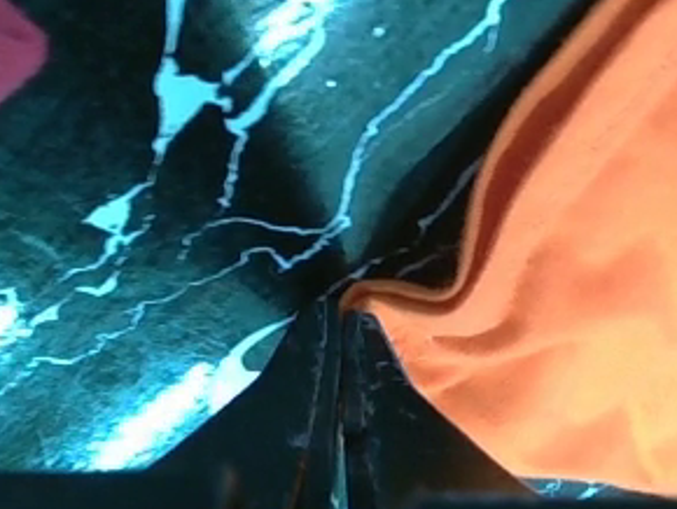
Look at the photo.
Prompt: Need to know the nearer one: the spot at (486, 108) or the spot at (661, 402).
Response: The nearer one is the spot at (486, 108).

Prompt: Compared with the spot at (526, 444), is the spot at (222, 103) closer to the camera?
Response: yes

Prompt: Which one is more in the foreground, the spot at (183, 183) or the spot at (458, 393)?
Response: The spot at (183, 183) sits closer.

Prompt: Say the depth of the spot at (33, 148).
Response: Maybe 11.1 centimetres.

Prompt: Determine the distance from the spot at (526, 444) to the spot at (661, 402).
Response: Around 4.2 centimetres.

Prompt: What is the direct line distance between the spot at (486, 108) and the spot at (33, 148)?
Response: Looks like 6.3 centimetres.

